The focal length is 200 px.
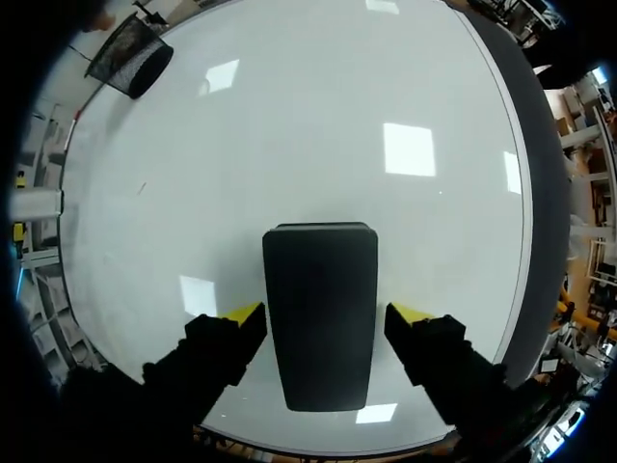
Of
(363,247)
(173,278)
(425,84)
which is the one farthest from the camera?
(173,278)

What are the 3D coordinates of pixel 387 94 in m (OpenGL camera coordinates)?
(0.044, 0.093, -0.108)

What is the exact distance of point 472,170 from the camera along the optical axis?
10.7 cm

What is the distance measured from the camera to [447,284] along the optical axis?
113 mm

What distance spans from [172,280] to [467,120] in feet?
0.854

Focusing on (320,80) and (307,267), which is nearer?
(307,267)

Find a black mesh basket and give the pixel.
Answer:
(133, 55)

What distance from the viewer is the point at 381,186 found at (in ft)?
0.370

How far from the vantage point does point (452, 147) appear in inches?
4.22

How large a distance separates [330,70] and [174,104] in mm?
139

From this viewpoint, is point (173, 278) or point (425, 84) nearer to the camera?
point (425, 84)

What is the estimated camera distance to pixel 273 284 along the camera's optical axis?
8.2 cm

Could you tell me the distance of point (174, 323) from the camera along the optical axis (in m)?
0.132

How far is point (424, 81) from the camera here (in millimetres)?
105

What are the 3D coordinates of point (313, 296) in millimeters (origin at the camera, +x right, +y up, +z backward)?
(-3, -26, -81)

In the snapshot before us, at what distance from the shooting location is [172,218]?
0.125 m

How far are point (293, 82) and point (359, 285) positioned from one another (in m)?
0.135

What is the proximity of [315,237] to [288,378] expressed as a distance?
76 millimetres
